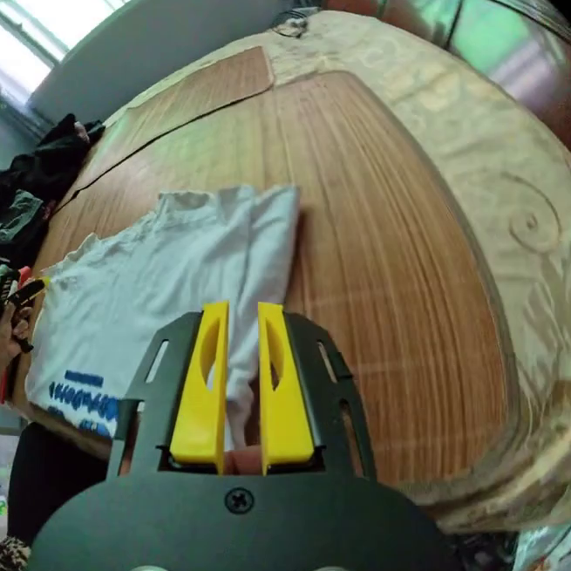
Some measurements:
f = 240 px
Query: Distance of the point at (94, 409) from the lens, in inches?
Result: Roughly 10.0 inches.
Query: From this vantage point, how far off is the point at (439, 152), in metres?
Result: 0.276 metres or so.
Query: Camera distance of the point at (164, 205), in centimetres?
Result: Somewhere near 38.1 centimetres.
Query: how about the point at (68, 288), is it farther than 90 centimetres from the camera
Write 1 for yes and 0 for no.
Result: 0
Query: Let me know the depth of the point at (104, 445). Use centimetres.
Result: That's 23.5 centimetres.
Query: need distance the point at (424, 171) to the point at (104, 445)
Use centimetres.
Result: About 58.1 centimetres.
